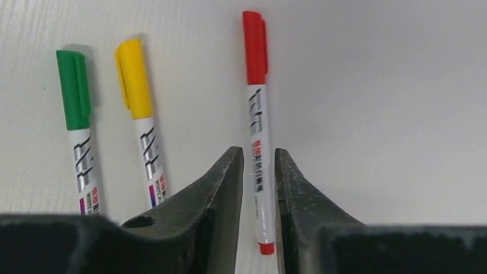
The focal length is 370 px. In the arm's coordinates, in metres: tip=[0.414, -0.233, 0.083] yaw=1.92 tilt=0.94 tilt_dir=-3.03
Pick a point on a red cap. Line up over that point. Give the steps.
Red cap: pixel (254, 26)
Where the gripper would land: (242, 148)
Error right in the image ≈ 0.004 m
Error up in the image ≈ 0.070 m
Image right, in the arm's axes = (cos(yaw), sin(yaw)) = (cos(1.92), sin(1.92)) = (-0.342, 0.940)
Image up, in the arm's axes = (-sin(yaw), cos(yaw)) = (-0.940, -0.342)
Move = error right × image right + error up × image up = 0.004 × (-0.342, 0.940) + 0.070 × (-0.940, -0.342) = (-0.067, -0.020) m
New position = tip + move = (0.414, -0.233) + (-0.067, -0.020) = (0.347, -0.253) m
Length of the move = √((-0.067)² + (-0.020)²) = 0.070 m
Lined up to begin with (within 0.02 m)? 0.070 ≥ 0.02, so no
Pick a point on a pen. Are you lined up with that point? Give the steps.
Pen: pixel (128, 54)
Where the gripper would land: (242, 148)
Error right in the image ≈ -0.063 m
Error up in the image ≈ 0.051 m
Image right, in the arm's axes = (cos(yaw), sin(yaw)) = (cos(1.92), sin(1.92)) = (-0.342, 0.940)
Image up, in the arm's axes = (-sin(yaw), cos(yaw)) = (-0.940, -0.342)
Move = error right × image right + error up × image up = -0.063 × (-0.342, 0.940) + 0.051 × (-0.940, -0.342) = (-0.026, -0.077) m
New position = tip + move = (0.414, -0.233) + (-0.026, -0.077) = (0.388, -0.310) m
Length of the move = √((-0.026)² + (-0.077)²) = 0.081 m
Lined up (within 0.02 m)? 0.081 ≥ 0.02, so no
